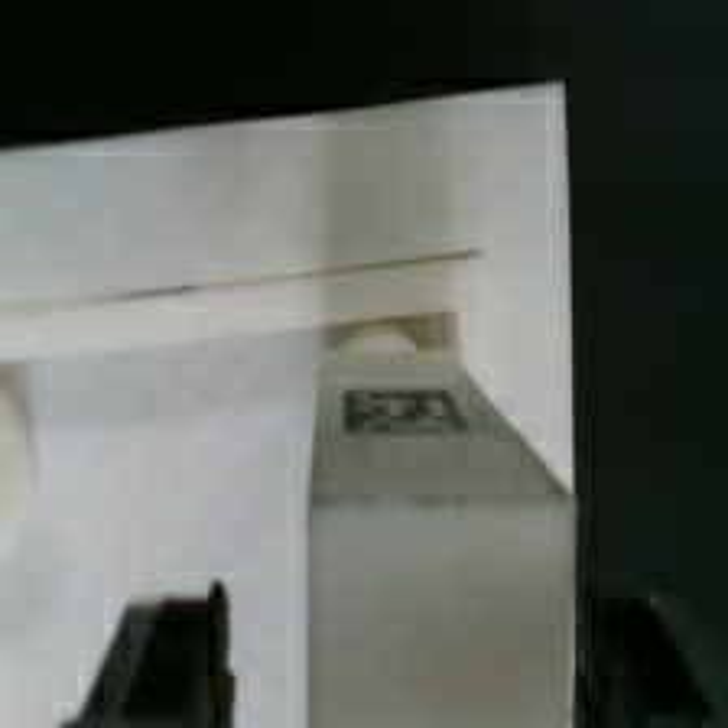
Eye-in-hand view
how far away is the point at x=407, y=89 from the camera in this shot -> 5.6 inches.
how far away is the point at x=30, y=615 from the camera in this shot -> 5.8 inches.
how far away is the point at x=138, y=147 from the camera in this shot -> 4.5 inches.
how far away is the point at x=394, y=112 from the camera in this shot -> 4.6 inches.
how far away is the point at x=417, y=63 from the camera in this shot -> 5.6 inches.
how far away is the point at x=147, y=355 from the camera in this shot -> 5.6 inches.
Estimate the camera's range to the point at x=661, y=511. -> 6.1 inches.
How distant is the point at x=147, y=355 from the point at x=407, y=89? -> 3.3 inches.
